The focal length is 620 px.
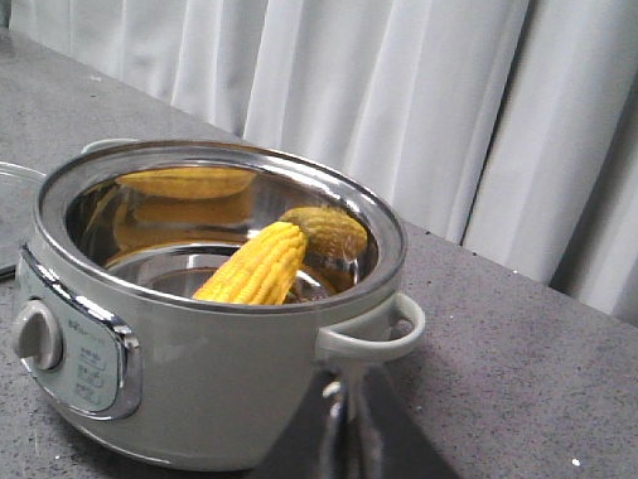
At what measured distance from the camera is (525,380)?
1.720 feet

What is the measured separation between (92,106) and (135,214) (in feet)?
1.677

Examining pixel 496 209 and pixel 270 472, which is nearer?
pixel 270 472

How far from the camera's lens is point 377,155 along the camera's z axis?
2.554 ft

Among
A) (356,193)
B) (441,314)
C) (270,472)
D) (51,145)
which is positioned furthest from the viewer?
(51,145)

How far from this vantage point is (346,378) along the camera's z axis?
33.4cm

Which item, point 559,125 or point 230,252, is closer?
point 230,252

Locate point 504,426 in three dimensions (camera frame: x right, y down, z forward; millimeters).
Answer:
(143, 144, 468)

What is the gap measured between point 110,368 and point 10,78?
0.780 m

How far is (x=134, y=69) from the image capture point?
1032 mm

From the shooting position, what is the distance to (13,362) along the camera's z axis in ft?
1.455

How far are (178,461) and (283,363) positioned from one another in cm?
8.5

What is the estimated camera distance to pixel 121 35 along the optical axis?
3.360ft

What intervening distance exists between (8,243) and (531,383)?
475 millimetres

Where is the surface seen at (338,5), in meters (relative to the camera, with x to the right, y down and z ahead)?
(0.025, -0.291, 0.772)

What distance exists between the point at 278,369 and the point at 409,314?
0.285 feet

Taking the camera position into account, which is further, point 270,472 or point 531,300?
point 531,300

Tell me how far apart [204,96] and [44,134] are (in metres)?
0.244

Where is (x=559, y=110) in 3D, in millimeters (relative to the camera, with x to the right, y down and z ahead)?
(247, -133, 625)

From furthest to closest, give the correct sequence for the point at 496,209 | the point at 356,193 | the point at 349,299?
the point at 496,209, the point at 356,193, the point at 349,299

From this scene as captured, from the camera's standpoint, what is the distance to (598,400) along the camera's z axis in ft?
1.691

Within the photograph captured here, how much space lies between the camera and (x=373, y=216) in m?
0.452

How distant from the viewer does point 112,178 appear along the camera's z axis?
447 mm
